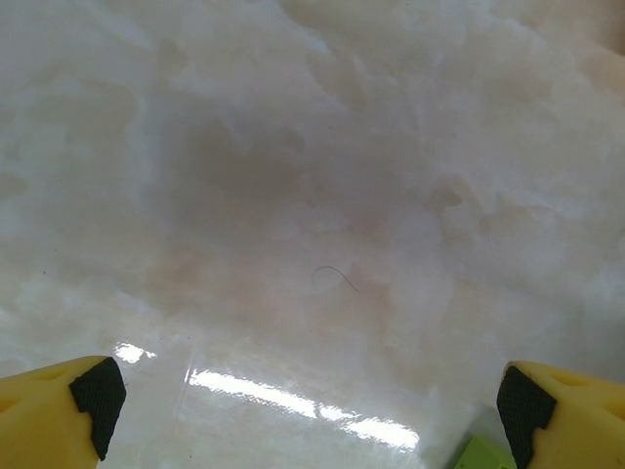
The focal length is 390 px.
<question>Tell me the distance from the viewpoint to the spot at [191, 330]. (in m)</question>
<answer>0.152 metres</answer>
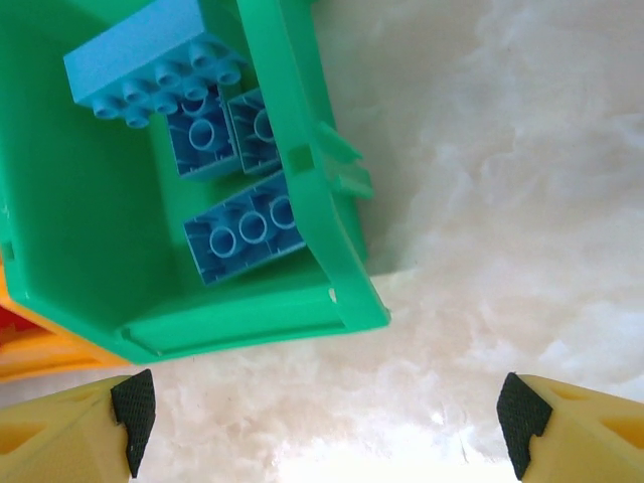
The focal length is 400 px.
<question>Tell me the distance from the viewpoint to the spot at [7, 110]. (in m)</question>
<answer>0.140 metres</answer>
